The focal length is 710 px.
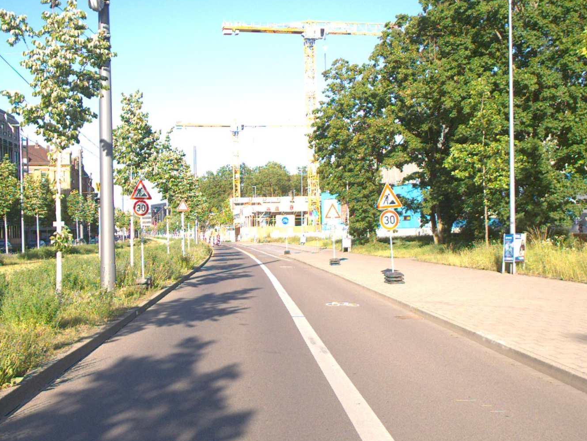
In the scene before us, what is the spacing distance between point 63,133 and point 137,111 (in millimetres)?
9954

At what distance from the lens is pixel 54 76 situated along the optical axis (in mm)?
13252

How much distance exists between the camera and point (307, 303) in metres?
16.6

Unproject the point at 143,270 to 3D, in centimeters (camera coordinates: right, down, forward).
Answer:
(-465, 147, 2184)

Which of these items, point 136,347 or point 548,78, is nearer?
point 136,347

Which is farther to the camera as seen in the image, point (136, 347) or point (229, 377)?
point (136, 347)

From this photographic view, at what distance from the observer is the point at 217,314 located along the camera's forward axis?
14176 millimetres

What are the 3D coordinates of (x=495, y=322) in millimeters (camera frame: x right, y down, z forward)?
(3320, 1600, 11901)

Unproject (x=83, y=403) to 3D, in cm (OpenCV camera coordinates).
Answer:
(-196, 162, 654)

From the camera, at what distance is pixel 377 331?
11979 mm

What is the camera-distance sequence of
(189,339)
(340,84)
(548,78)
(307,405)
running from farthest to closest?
(340,84), (548,78), (189,339), (307,405)

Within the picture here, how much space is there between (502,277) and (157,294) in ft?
34.8

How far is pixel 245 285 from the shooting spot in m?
22.1

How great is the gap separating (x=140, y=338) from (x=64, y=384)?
135 inches

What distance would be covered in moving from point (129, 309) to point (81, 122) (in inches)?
142

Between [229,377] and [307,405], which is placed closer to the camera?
[307,405]

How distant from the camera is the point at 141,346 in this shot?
9.89 meters

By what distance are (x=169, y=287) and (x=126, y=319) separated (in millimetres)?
7481

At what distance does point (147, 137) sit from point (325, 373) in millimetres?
16401

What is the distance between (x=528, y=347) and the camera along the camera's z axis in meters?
9.42

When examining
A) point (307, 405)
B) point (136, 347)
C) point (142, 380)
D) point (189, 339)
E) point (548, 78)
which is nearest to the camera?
point (307, 405)

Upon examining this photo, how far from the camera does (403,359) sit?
9142 millimetres

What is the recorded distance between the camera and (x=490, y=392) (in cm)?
728
